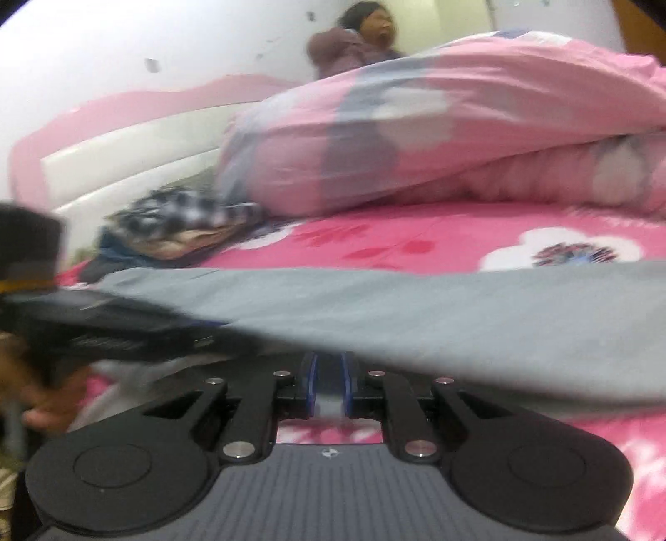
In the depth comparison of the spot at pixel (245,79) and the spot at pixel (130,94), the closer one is the spot at pixel (130,94).
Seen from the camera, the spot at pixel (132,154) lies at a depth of 34.1 inches.
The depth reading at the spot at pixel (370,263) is 15.2 inches.
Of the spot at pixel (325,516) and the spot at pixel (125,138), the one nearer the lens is the spot at pixel (325,516).
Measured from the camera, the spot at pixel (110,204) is 32.8 inches away.
